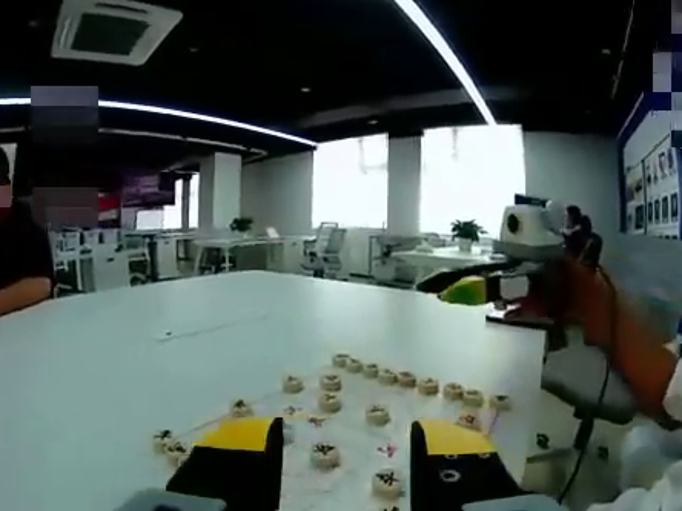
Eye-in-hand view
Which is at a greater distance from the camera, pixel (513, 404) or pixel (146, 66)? Pixel (146, 66), I'd say.
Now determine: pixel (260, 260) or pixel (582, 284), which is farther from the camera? Pixel (260, 260) is farther.
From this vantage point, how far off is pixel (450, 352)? I'd estimate 50.2 cm.
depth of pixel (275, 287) Somewhere near 103.0 cm.
